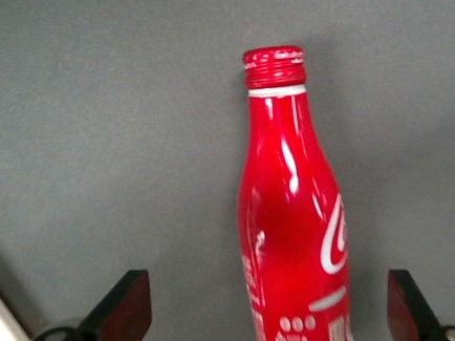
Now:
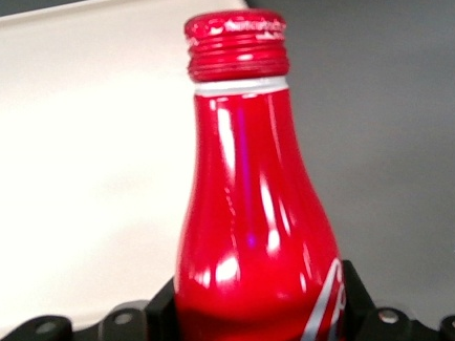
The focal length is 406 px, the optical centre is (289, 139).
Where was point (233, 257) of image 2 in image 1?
moved
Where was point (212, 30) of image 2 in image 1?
moved
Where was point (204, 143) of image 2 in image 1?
moved
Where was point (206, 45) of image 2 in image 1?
moved
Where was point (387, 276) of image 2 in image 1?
out of view
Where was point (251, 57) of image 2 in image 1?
moved
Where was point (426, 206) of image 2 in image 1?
[187, 249]
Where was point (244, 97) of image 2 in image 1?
moved
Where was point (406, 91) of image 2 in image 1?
[90, 96]
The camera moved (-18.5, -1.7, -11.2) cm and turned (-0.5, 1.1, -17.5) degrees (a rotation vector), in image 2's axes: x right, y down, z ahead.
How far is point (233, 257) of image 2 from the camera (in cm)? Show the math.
Same point in image 1: it moved, so can't triangulate
Depth ≈ 11.3 cm
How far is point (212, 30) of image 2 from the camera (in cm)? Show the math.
Same point in image 1: it moved, so can't triangulate
Depth ≈ 11.1 cm
